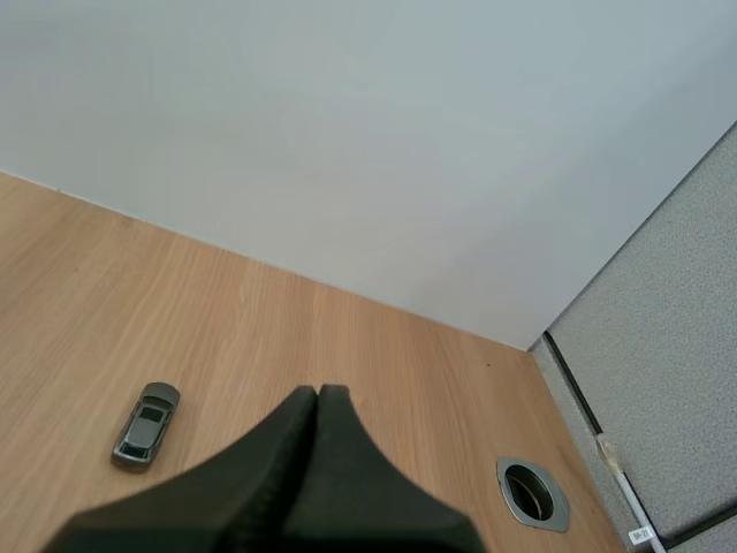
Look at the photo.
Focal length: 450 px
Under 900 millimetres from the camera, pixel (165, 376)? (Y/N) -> Y
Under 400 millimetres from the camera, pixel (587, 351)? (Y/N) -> N
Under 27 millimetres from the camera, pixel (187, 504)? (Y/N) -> N
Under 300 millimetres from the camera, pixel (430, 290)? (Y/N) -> N
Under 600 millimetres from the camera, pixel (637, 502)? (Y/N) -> Y
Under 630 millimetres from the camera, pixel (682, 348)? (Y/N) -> Y
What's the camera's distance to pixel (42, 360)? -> 318 millimetres
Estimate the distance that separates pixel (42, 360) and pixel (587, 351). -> 562 millimetres
